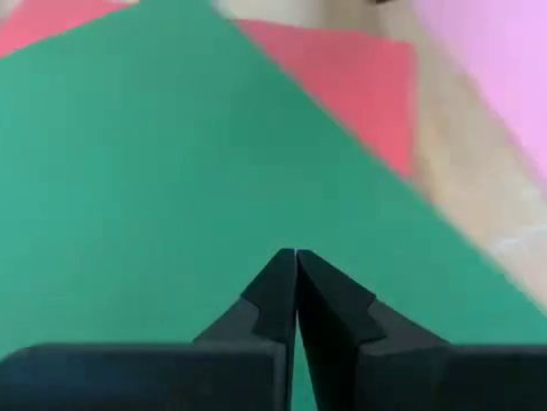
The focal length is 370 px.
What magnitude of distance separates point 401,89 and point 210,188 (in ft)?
0.355

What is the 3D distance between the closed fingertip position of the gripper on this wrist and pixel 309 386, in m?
0.042

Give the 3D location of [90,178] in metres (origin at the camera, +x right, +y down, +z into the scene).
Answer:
(-0.079, -0.012, 0.159)

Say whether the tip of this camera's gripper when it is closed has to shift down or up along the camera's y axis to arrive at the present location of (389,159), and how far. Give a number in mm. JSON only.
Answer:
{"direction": "up", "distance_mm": 39}

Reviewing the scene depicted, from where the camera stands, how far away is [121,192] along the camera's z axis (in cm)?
15.5

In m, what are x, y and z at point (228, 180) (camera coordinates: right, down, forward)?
(-0.019, -0.010, 0.159)

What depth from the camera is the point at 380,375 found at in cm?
5.1

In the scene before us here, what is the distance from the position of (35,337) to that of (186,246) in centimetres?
6.0

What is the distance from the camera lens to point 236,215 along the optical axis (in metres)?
0.151

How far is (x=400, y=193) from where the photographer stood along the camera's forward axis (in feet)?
0.513

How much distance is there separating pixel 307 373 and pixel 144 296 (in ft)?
0.209

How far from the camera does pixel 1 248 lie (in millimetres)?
143

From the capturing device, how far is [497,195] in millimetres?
158

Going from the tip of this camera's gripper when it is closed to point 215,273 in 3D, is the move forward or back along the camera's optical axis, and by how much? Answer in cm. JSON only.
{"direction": "forward", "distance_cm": 2.9}

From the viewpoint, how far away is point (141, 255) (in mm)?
142

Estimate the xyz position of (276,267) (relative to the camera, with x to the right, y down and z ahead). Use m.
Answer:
(0.001, 0.015, 0.088)

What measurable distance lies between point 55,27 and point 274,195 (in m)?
0.166

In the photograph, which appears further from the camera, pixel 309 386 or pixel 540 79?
pixel 540 79

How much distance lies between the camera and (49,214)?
15.0 cm

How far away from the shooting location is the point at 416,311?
0.133 metres

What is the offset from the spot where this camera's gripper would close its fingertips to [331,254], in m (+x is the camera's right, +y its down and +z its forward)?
(0.014, 0.000, 0.034)

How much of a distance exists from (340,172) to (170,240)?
7.6 cm

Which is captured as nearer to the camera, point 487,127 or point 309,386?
point 309,386

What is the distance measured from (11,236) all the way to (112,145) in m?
0.055
